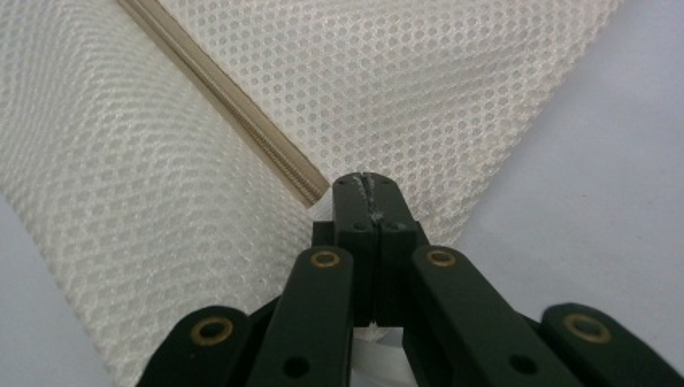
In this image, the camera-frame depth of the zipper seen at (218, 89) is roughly 5 in.
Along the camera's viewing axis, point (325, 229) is 4 in out.
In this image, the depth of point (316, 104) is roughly 5 in.
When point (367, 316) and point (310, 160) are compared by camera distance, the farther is point (310, 160).
